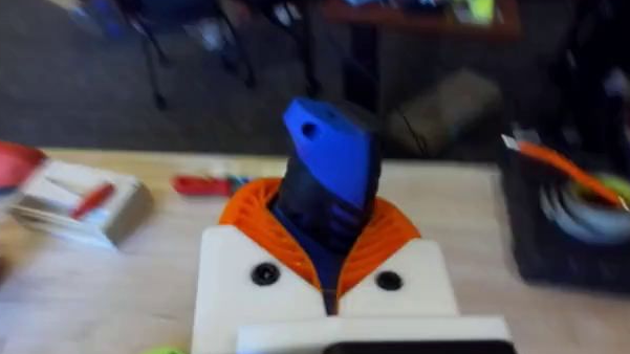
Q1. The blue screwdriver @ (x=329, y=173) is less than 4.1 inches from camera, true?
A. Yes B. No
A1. B

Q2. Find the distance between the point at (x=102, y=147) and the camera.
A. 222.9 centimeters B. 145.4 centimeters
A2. A

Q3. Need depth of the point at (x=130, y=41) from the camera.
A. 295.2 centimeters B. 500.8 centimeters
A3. A

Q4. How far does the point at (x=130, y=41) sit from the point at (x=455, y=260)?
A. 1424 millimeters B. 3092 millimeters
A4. B

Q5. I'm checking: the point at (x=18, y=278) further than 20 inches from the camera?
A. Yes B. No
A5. A

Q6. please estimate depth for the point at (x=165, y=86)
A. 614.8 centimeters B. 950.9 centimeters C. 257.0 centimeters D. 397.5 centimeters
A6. C

